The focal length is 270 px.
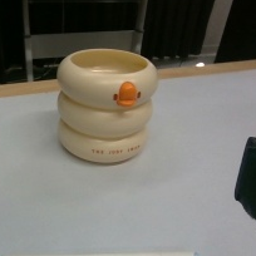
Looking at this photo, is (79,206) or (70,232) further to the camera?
(79,206)

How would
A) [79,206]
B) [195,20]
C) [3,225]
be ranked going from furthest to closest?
1. [195,20]
2. [79,206]
3. [3,225]

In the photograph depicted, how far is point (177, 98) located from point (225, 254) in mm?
278

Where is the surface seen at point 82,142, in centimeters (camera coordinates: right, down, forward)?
(-4.7, 1.5, 27.6)

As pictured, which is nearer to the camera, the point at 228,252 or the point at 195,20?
the point at 228,252

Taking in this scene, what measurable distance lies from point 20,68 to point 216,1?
6.109 feet

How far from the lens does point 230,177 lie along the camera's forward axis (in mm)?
305

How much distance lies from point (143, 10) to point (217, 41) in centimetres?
133.8

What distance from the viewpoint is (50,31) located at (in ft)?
6.16

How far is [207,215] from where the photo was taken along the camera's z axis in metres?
0.26

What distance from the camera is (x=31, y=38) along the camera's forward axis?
1.61m

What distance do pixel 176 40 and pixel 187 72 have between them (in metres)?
2.10

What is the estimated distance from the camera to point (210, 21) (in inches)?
108.12

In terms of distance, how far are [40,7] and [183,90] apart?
163.3 cm

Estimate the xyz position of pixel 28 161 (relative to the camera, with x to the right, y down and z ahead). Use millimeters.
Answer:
(-107, 36, 279)

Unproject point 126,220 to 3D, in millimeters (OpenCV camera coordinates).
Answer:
(-2, 79, 234)

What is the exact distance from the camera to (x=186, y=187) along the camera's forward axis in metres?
0.28

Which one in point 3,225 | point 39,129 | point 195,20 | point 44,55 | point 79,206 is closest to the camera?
point 3,225

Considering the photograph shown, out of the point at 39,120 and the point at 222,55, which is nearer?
the point at 39,120

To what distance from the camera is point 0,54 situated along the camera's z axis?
153.4 cm

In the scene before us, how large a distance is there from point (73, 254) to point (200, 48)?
2.81 m

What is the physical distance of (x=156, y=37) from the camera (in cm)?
249.1

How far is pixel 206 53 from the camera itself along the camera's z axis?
2.91 metres
